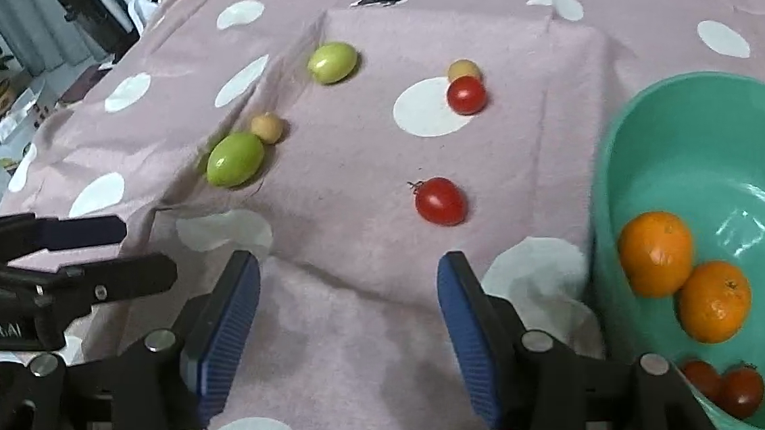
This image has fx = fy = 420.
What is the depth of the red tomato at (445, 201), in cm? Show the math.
Physical size ≈ 2.9 cm
Endpoints: (416, 206), (464, 198)
Apparent size = √((464 - 416)² + (206 - 198)²) = 49 px
Depth = focal length · physical size / apparent size = 420 · 2.9 / 49 = 24.9 cm
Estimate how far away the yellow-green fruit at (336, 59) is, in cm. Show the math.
Physical size ≈ 4.4 cm
Endpoints: (313, 75), (353, 48)
Apparent size = √((353 - 313)² + (75 - 48)²) = 48 px
Depth = focal length · physical size / apparent size = 420 · 4.4 / 48 = 38.5 cm
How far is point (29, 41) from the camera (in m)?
1.747
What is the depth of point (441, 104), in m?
0.330
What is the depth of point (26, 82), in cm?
185.7
